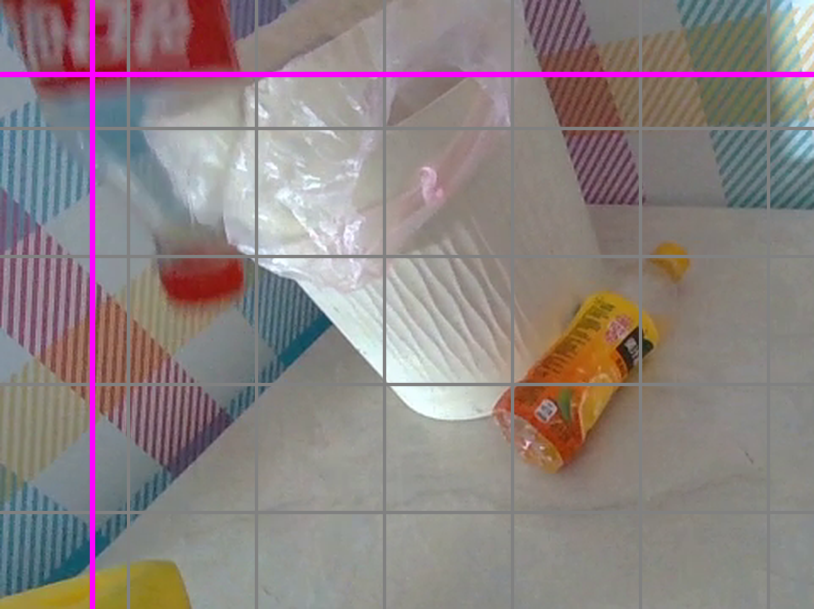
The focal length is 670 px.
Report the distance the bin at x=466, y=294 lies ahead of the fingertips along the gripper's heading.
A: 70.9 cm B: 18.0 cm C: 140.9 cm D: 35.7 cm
D
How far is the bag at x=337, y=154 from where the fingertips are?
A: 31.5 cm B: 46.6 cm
A
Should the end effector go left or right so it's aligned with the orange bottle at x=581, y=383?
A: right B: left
A
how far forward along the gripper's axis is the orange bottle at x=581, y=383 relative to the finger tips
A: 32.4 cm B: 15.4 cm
A
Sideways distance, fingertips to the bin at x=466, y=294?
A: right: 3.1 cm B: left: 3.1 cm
B
